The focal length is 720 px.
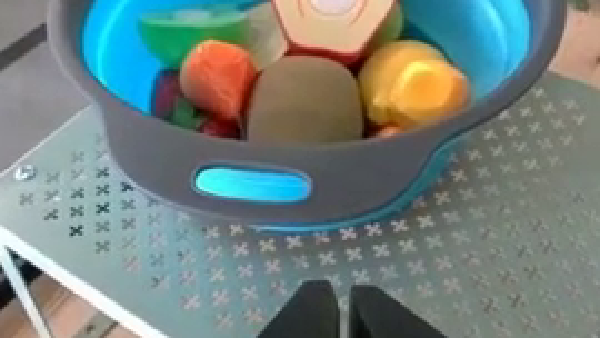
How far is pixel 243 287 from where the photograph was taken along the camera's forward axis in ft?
0.92

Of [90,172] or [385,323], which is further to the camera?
[90,172]

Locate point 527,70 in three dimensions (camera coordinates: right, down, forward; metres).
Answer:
(0.077, -0.033, 0.250)

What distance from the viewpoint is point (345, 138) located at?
0.925 ft

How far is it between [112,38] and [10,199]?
0.09 metres

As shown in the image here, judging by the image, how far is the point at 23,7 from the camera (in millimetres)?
2226

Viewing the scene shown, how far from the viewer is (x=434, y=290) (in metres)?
0.28

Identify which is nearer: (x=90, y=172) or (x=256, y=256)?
(x=256, y=256)

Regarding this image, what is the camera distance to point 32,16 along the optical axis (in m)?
2.19

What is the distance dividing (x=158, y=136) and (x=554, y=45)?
0.14m

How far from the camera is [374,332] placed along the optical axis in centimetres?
8.7

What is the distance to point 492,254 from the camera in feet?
0.96

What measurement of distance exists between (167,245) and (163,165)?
0.09 meters

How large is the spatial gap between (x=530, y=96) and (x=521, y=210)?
0.07 metres

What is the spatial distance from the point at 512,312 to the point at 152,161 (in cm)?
14.8

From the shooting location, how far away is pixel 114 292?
282mm

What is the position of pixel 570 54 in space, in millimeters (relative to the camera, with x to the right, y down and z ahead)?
(229, -97, 626)

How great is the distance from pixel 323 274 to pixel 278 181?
0.284 feet

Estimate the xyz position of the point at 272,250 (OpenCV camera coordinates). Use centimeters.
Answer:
(-1.2, 3.3, 29.4)

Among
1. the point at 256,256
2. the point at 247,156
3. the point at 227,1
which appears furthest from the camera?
the point at 227,1

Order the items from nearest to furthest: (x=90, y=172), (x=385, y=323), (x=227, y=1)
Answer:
(x=385, y=323) < (x=90, y=172) < (x=227, y=1)

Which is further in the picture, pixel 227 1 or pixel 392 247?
pixel 227 1

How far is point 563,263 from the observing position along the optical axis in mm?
288
